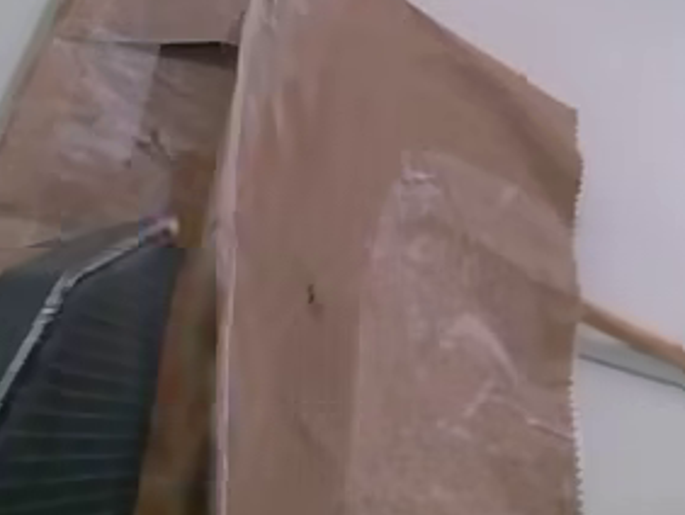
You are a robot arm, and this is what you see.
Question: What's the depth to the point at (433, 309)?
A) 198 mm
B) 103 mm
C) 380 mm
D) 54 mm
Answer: A)

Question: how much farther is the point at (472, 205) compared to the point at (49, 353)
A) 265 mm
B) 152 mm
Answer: B)

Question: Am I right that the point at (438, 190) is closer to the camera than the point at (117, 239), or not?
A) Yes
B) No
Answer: B)

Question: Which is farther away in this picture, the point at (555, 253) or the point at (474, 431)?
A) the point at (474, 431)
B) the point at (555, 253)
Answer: B)

